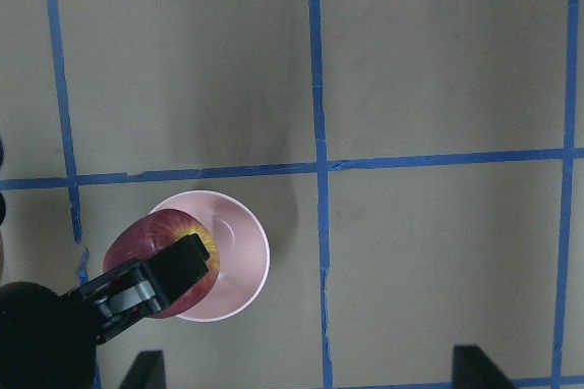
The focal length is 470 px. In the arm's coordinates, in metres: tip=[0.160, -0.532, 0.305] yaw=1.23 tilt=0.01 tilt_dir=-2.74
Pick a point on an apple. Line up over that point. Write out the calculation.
Apple: at (163, 227)
Going straight down, the gripper lands at: (288, 218)
Offset right in the picture ≈ -0.090 m
Offset up in the picture ≈ 0.017 m
Picture right, in the arm's axes = (cos(yaw), sin(yaw)) = (cos(1.23), sin(1.23)) = (0.334, 0.942)
Picture up, in the arm's axes = (-sin(yaw), cos(yaw)) = (-0.942, 0.334)
Move = offset right × picture right + offset up × picture up = -0.090 × (0.334, 0.942) + 0.017 × (-0.942, 0.334) = (-0.046, -0.079) m
New position = tip + move = (0.160, -0.532) + (-0.046, -0.079) = (0.114, -0.611) m
Length of the move = √((-0.046)² + (-0.079)²) = 0.091 m
Already lined up (within 0.02 m)? 0.091 ≥ 0.02, so no
